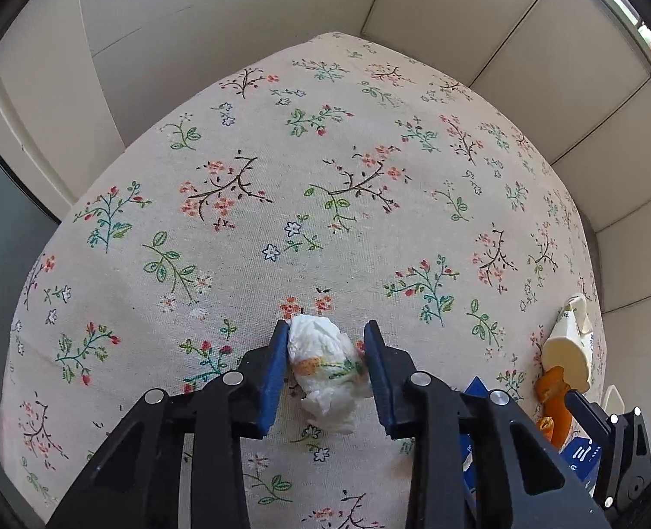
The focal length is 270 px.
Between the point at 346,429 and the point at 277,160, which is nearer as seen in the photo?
the point at 346,429

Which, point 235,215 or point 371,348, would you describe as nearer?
point 371,348

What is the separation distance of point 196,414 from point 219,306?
7.0cm

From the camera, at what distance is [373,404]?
128mm

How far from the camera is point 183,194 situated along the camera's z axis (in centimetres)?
13.7

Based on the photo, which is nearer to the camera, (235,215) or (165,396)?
(165,396)

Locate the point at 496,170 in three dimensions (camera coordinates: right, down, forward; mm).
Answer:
(168, -93, 210)

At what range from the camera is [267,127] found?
16.7cm

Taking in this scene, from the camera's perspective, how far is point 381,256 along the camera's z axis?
0.157 meters

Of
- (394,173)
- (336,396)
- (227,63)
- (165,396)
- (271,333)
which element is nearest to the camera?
(165,396)

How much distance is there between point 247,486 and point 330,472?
4.5cm

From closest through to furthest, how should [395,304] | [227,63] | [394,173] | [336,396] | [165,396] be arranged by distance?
[165,396], [336,396], [395,304], [394,173], [227,63]

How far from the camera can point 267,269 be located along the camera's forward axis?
0.453 ft

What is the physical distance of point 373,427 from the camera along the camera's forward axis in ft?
0.406

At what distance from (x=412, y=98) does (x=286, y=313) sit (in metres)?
0.231

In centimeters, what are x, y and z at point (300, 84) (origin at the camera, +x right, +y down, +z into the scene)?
(-2.2, -15.2, 18.9)

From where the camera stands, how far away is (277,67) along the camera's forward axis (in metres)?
0.192

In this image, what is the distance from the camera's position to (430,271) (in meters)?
0.162

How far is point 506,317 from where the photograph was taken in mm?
169

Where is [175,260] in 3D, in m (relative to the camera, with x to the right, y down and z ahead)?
(-0.079, -0.002, 0.124)

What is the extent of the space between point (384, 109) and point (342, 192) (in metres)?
0.105

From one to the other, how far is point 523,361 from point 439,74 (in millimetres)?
333

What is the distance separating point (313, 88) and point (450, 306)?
20.1cm
